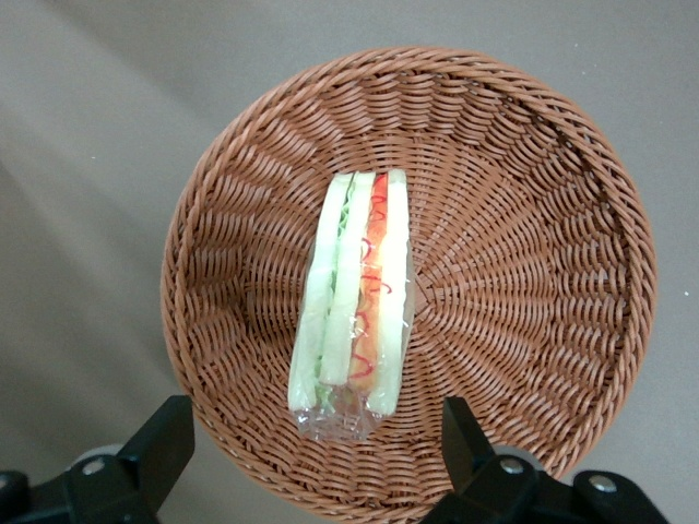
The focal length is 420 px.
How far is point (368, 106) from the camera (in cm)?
25.9
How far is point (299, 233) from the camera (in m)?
0.286
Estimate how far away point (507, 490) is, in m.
0.095
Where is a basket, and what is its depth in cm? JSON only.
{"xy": [535, 257], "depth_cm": 28.8}
